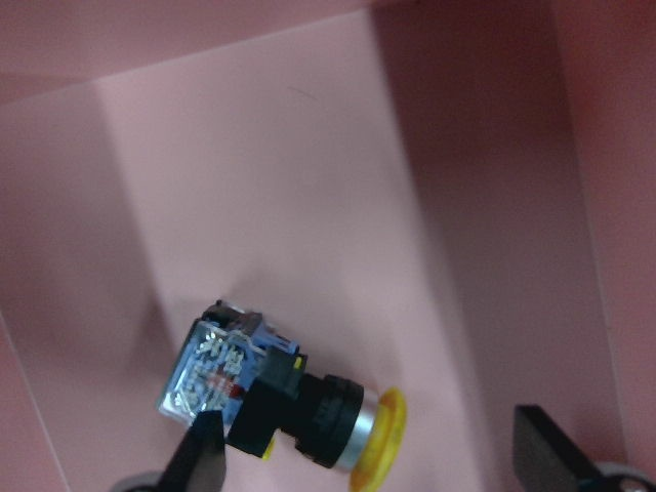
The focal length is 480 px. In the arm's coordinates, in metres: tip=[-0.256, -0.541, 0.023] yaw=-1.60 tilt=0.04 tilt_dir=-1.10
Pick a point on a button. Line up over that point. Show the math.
Button: at (287, 401)
Going straight down, the gripper lands at: (365, 418)
Error right in the image: about -0.026 m
Error up in the image: about 0.010 m
Image right, in the arm's axes = (cos(yaw), sin(yaw)) = (cos(-1.60), sin(-1.60)) = (-0.029, -1.000)
Image up, in the arm's axes = (-sin(yaw), cos(yaw)) = (1.000, -0.029)
Move = error right * image right + error up * image up = -0.026 * (-0.029, -1.000) + 0.010 * (1.000, -0.029) = (0.011, 0.026) m
Goal = tip + move = (-0.256, -0.541) + (0.011, 0.026) = (-0.245, -0.515) m
Distance to move = sqrt(0.011^2 + 0.026^2) = 0.028 m
Lined up before moving (within 0.02 m)? 0.028 >= 0.02, so no
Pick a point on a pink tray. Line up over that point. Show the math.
Pink tray: at (256, 174)
Going straight down, the gripper lands at: (365, 418)
Error right in the image: about -0.036 m
Error up in the image: about 0.083 m
Image right, in the arm's axes = (cos(yaw), sin(yaw)) = (cos(-1.60), sin(-1.60)) = (-0.029, -1.000)
Image up, in the arm's axes = (-sin(yaw), cos(yaw)) = (1.000, -0.029)
Move = error right * image right + error up * image up = -0.036 * (-0.029, -1.000) + 0.083 * (1.000, -0.029) = (0.084, 0.034) m
Goal = tip + move = (-0.256, -0.541) + (0.084, 0.034) = (-0.172, -0.507) m
Distance to move = sqrt(0.084^2 + 0.034^2) = 0.091 m
Lined up before moving (within 0.02 m)? 0.091 >= 0.02, so no
